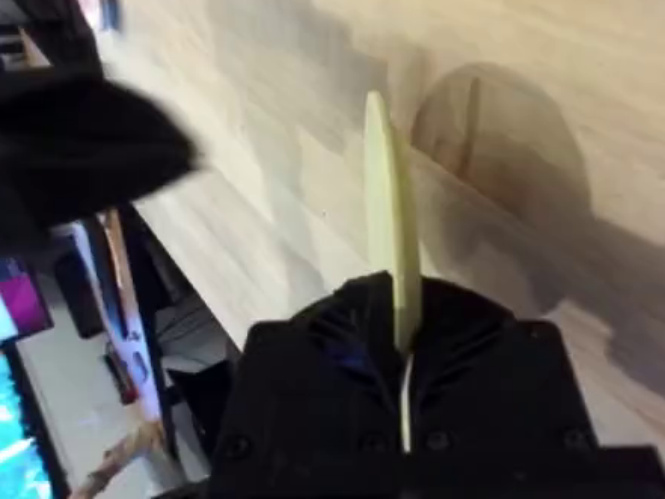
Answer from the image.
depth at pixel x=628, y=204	18 cm.
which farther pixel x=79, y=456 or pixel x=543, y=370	Pixel x=79, y=456.
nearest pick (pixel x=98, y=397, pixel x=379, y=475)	Pixel x=379, y=475.
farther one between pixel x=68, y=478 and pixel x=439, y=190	Pixel x=68, y=478.
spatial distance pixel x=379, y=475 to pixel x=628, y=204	13 cm.
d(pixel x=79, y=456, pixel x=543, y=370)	297 cm.
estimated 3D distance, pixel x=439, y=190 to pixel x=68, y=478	288 cm.
